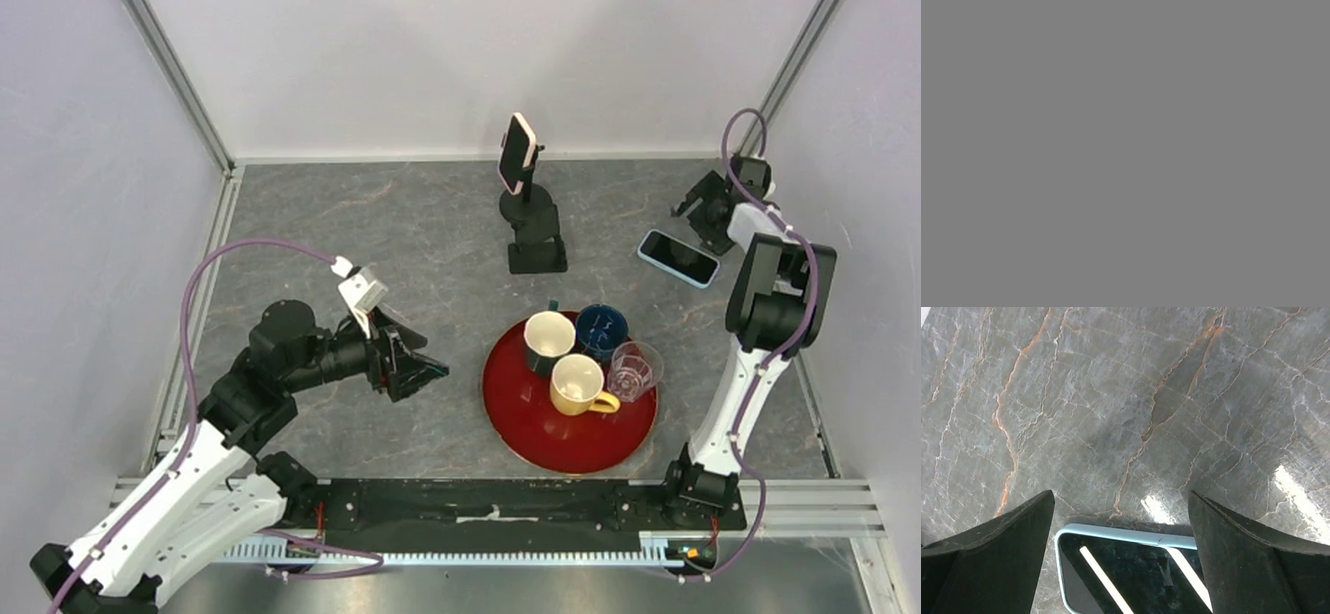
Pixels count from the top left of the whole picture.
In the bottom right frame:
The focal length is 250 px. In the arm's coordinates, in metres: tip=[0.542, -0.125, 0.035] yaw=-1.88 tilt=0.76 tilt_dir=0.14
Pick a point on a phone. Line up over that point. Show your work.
Phone: pixel (1132, 583)
Spot straight below the gripper: (1132, 486)
Error right in the picture ≈ 0.003 m
Error up in the picture ≈ -0.066 m
Picture right, in the arm's axes = (cos(yaw), sin(yaw)) = (cos(-1.88), sin(-1.88)) = (-0.304, -0.953)
Picture up, in the arm's axes = (-sin(yaw), cos(yaw)) = (0.953, -0.304)
Move = error right · picture right + error up · picture up = 0.003 · (-0.304, -0.953) + (-0.066) · (0.953, -0.304) = (-0.064, 0.017) m
Goal = tip + move = (0.542, -0.125) + (-0.064, 0.017) = (0.478, -0.108) m
Length of the move = √((-0.064)² + 0.017²) = 0.066 m
Already lined up (within 0.02 m)? 0.066 ≥ 0.02, so no
